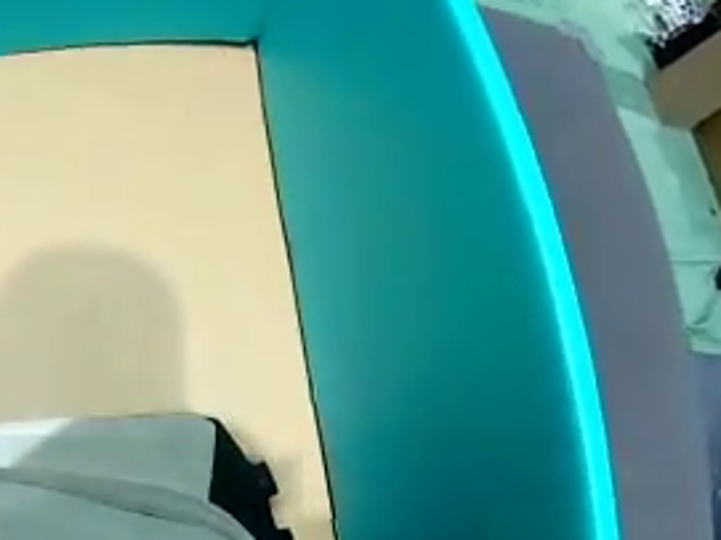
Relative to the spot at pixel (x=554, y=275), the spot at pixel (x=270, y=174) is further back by 138mm.
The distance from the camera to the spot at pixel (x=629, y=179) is 369mm.
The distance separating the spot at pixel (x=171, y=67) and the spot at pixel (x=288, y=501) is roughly 196mm.
